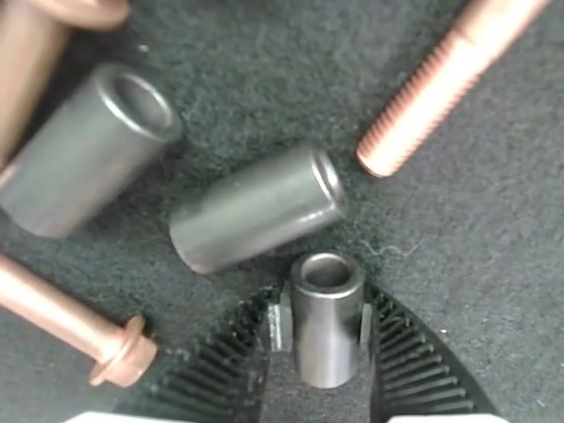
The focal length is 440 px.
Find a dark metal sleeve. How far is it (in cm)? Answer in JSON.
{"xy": [118, 123], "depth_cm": 8.4}
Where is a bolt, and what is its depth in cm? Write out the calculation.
Position in the image: (489, 24)
Opposite edges: (427, 57), (466, 92)
Size in the image = sqrt((466 - 427)^2 + (92 - 57)^2) = 52 px
True size: about 1.0 cm
Depth = focal length * true size / size in the image = 440 * 1.0 / 52 = 8.5 cm
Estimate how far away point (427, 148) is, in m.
0.10
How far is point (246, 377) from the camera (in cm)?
9.4
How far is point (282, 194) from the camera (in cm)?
9.4
